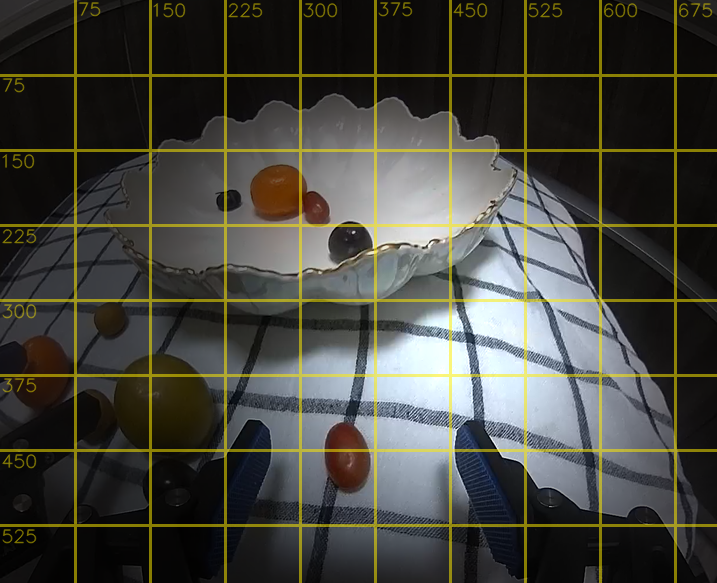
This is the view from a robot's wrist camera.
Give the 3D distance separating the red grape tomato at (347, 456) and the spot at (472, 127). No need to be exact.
580 millimetres
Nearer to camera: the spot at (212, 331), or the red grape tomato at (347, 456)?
the red grape tomato at (347, 456)
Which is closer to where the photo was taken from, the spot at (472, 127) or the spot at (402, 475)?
the spot at (402, 475)
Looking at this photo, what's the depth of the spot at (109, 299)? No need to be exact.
225 millimetres
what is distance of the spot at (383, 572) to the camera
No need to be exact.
108 millimetres
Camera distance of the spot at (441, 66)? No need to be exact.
527 millimetres
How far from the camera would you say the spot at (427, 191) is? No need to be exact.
295 millimetres
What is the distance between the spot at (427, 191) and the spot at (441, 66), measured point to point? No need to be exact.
396 millimetres
